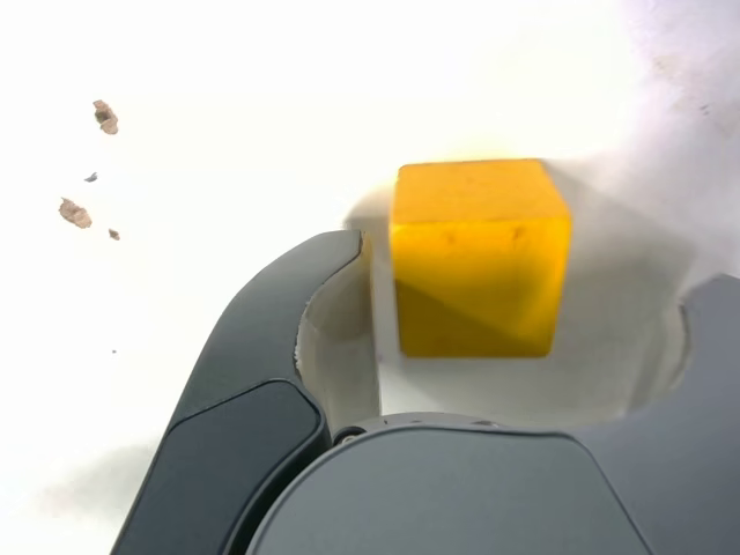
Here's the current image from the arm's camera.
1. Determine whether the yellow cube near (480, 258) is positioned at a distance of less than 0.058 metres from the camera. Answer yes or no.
no
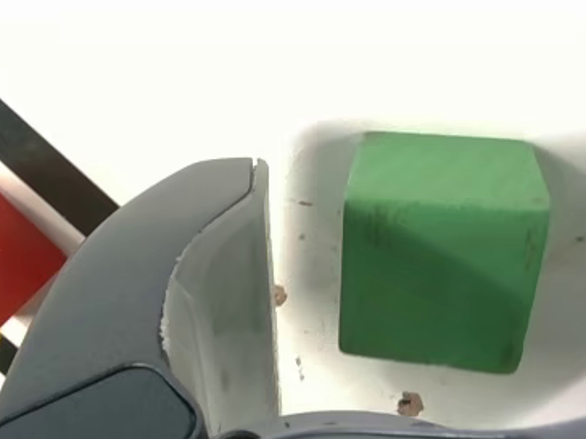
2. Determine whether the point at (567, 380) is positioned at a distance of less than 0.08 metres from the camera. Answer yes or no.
no
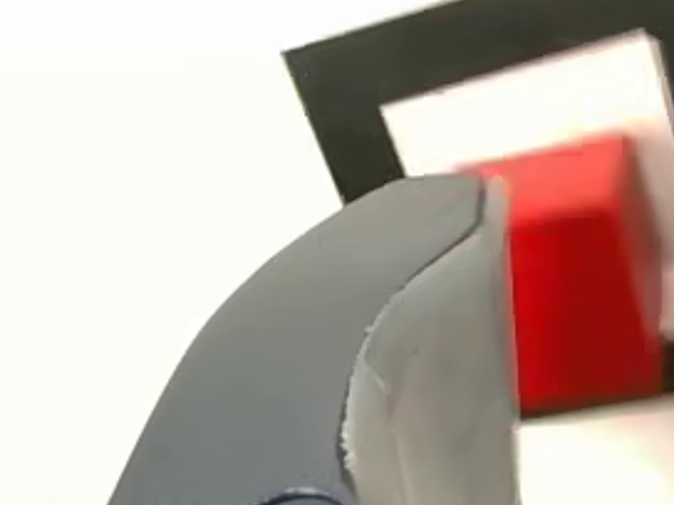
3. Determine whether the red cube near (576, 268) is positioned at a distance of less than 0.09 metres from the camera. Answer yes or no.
no
